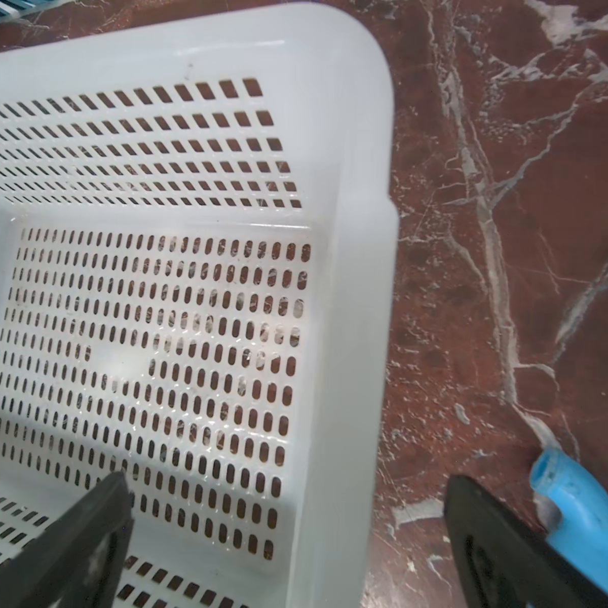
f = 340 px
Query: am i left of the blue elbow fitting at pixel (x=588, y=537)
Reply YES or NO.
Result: YES
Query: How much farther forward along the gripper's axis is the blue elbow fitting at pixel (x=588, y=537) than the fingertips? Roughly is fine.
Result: 0.02 m
